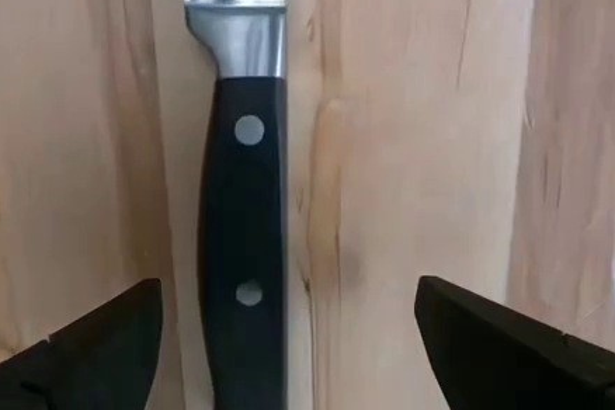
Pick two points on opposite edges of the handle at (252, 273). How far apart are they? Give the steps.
True size ~ 2.0 cm
Opposite edges: (200, 273), (285, 273)
Size in the image = 285 - 200 = 85 px
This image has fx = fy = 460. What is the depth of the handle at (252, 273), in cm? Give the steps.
Depth = focal length * true size / size in the image = 460 * 2.0 / 85 = 10.8 cm
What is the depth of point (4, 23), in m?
0.112
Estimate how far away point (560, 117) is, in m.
0.113
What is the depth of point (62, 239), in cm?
12.4
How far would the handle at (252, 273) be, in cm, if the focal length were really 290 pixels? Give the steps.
Depth = focal length * true size / size in the image = 290 * 2.0 / 85 = 6.8 cm
